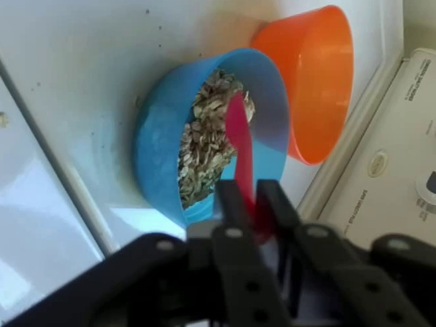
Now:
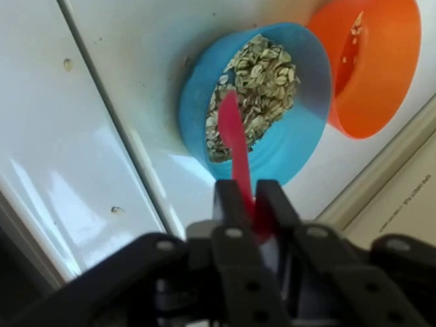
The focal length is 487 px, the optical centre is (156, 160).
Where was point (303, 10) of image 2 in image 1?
[242, 36]
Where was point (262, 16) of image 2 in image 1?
[206, 44]
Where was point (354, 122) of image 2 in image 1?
[307, 147]
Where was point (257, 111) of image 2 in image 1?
[215, 148]
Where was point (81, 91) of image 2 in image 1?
[21, 150]
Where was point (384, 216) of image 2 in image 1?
hidden
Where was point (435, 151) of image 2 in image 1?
[365, 166]
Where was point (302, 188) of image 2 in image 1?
hidden
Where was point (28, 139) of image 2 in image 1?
out of view
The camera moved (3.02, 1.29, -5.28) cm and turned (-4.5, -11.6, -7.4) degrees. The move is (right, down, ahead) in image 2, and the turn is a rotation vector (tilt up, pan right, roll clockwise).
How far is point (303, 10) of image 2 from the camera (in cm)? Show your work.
In image 1: (242, 36)
Lens distortion: small
With the camera's turn undone = (242, 36) rotated by (4.5, 11.6, 7.4) degrees = (372, 5)
Disparity in x = 372 - 303 = 69 px
Pixels from centre = 372 - 156 = 216 px
Depth = (focal length * move right - pixels from centre * move ahead) / disparity = (487 * 3.02 - 216 * (-5.28)) / 69 = (1470.74 - (-1140.48)) / 69 = 2611.22 / 69 = 37.8 cm
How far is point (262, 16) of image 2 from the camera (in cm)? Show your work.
In image 1: (206, 44)
Lens distortion: small
With the camera's turn undone = (206, 44) rotated by (4.5, 11.6, 7.4) degrees = (330, 11)
Disparity in x = 330 - 262 = 68 px
Pixels from centre = 330 - 156 = 174 px
Depth = (focal length * move right - pixels from centre * move ahead) / disparity = (487 * 3.02 - 174 * (-5.28)) / 68 = (1470.74 - (-918.72)) / 68 = 2389.46 / 68 = 35.1 cm
